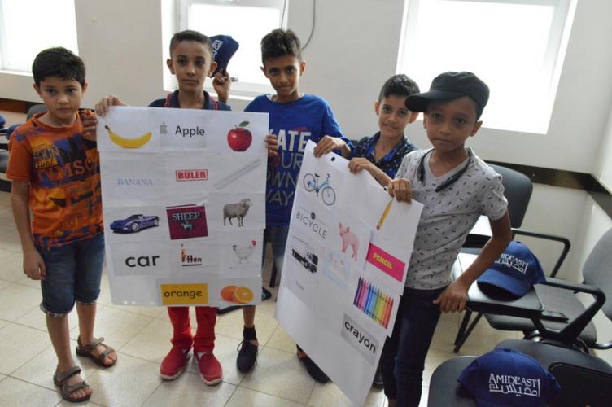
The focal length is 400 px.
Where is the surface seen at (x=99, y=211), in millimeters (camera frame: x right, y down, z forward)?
(-843, 32, 1638)

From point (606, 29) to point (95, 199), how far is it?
291 cm

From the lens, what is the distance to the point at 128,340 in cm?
208

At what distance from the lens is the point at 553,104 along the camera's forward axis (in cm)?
254

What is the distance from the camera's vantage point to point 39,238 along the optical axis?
5.01ft

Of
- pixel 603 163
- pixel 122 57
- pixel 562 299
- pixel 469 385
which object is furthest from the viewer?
pixel 122 57

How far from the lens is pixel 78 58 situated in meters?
1.52

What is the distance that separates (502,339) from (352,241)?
1.56 metres

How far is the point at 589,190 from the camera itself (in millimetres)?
2557

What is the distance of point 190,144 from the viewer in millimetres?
1502

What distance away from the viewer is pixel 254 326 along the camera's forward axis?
2090 millimetres

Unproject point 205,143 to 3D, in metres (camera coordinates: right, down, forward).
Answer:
(-0.38, -0.23, 1.51)

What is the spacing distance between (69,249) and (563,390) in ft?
5.84

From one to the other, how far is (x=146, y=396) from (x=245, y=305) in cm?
56

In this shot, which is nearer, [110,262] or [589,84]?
[110,262]

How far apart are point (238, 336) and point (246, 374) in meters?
0.30

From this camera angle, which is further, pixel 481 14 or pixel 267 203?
pixel 481 14

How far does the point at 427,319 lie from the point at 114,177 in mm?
1215

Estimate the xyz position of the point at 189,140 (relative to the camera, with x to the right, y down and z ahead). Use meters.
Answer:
(-0.44, -0.24, 1.50)

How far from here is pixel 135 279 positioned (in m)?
1.61

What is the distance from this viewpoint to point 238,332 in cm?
222

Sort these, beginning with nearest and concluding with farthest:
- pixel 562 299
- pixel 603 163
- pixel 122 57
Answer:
pixel 562 299
pixel 603 163
pixel 122 57
